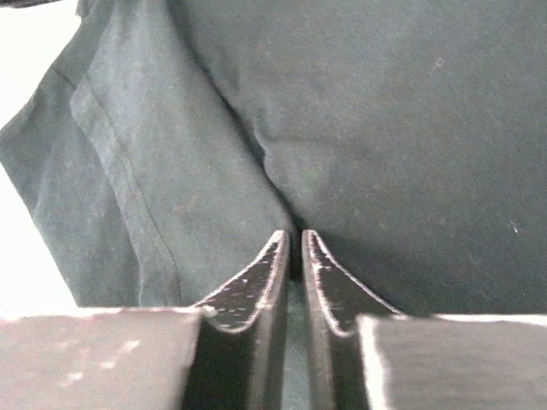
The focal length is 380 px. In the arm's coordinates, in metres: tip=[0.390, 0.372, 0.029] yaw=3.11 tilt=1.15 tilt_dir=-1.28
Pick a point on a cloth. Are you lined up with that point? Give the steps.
Cloth: at (408, 106)
Spot straight below the gripper: (296, 238)
Offset right in the picture ~ 0.048 m
Offset up in the picture ~ 0.044 m
Picture right, in the arm's axes = (cos(yaw), sin(yaw)) = (cos(3.11), sin(3.11)) = (-1.000, 0.032)
Picture up, in the arm's axes = (-sin(yaw), cos(yaw)) = (-0.032, -1.000)
Move = offset right * picture right + offset up * picture up = 0.048 * (-1.000, 0.032) + 0.044 * (-0.032, -1.000) = (-0.049, -0.042) m
New position = tip + move = (0.390, 0.372) + (-0.049, -0.042) = (0.341, 0.330) m
Length of the move = sqrt((-0.049)**2 + (-0.042)**2) = 0.065 m
Lined up (within 0.02 m)? 0.065 >= 0.02, so no
